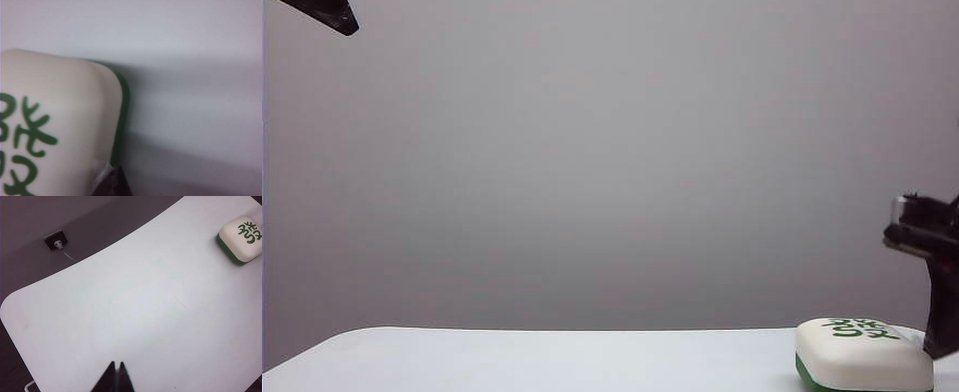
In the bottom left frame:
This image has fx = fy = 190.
[request] How far would my fingertips travel in a straight line to get to the foam mahjong at 241,239?
[reply] 44.9 cm
